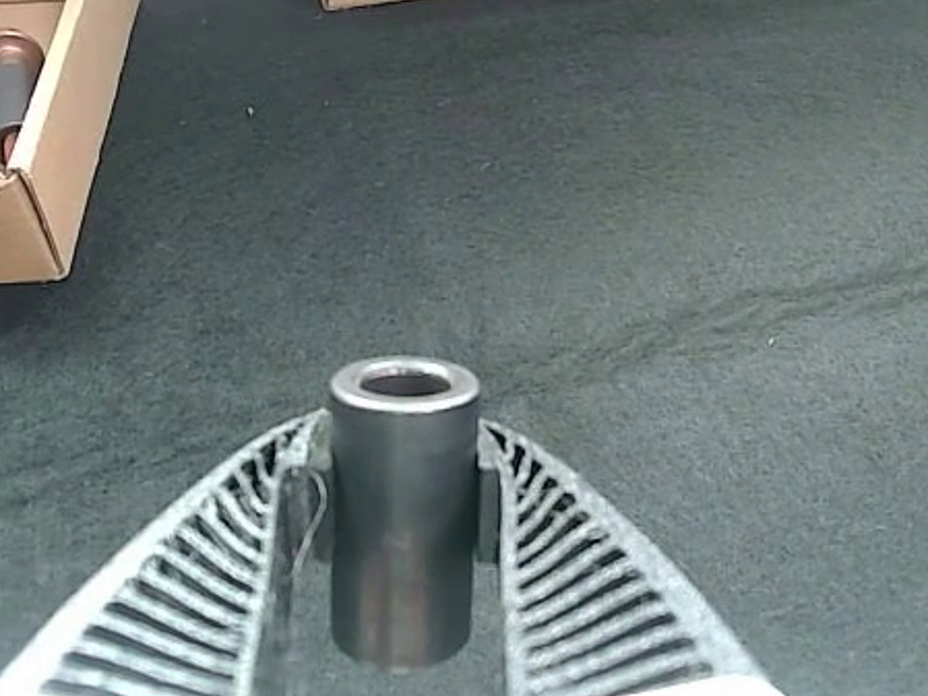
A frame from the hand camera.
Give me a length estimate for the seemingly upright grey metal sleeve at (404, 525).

40 mm

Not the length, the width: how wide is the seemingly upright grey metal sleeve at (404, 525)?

18 mm

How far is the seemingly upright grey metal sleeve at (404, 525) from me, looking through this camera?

117 mm

